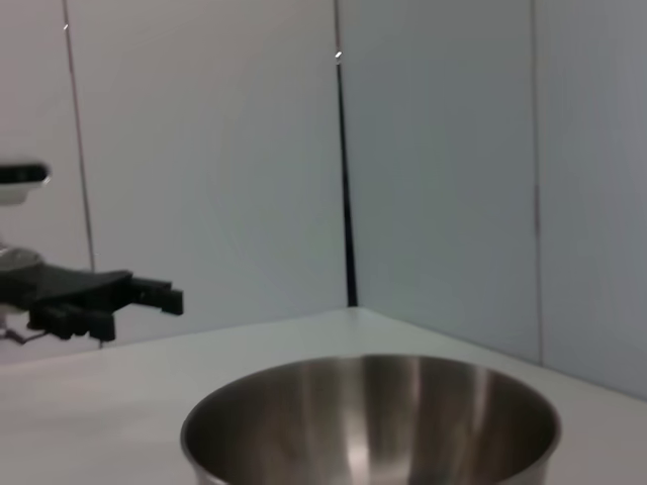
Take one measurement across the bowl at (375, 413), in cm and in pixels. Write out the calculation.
True span ≈ 22.0 cm
Opposite edges: (186, 419), (560, 419)
Span in the image = 560 - 186 = 374 px
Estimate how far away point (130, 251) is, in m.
0.881
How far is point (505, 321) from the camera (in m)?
0.760
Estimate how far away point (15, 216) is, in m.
0.806
